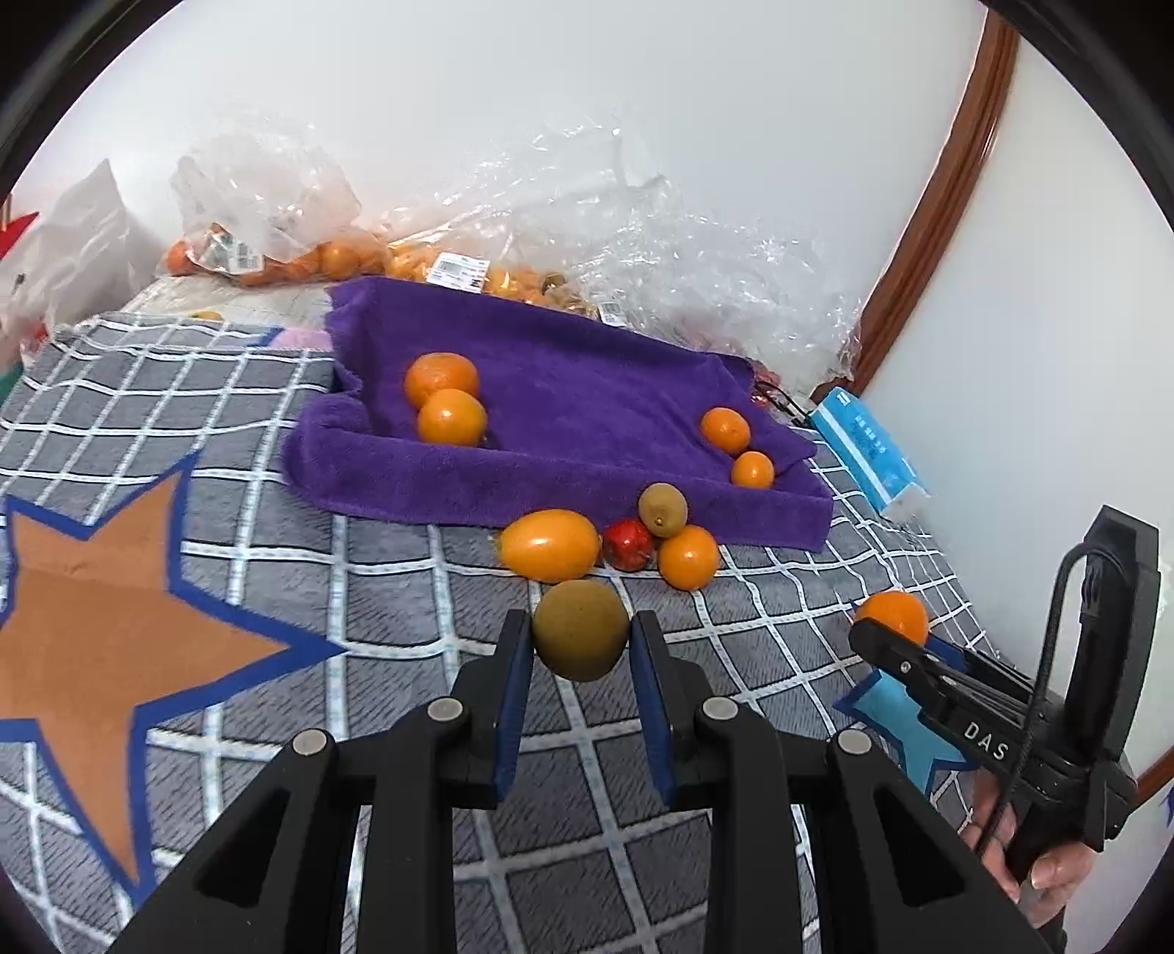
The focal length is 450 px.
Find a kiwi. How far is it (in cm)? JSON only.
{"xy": [580, 617], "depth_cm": 11.1}
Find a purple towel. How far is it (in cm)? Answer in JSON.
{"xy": [593, 409], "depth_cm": 31.8}
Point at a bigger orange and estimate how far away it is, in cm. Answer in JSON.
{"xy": [434, 372], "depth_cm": 22.3}
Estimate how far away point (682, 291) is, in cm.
41.0
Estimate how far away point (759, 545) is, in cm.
27.9
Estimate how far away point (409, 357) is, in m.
0.27
